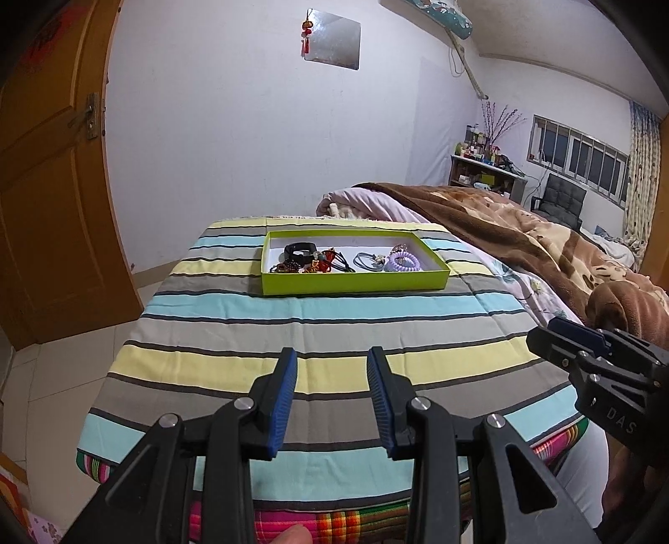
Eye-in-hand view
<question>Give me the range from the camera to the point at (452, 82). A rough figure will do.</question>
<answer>about 1.59 metres</answer>
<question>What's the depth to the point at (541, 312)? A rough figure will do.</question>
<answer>about 0.44 metres</answer>
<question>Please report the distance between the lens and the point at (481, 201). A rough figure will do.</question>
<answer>about 1.10 metres</answer>
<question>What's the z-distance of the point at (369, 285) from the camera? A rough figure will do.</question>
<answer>about 0.35 metres</answer>
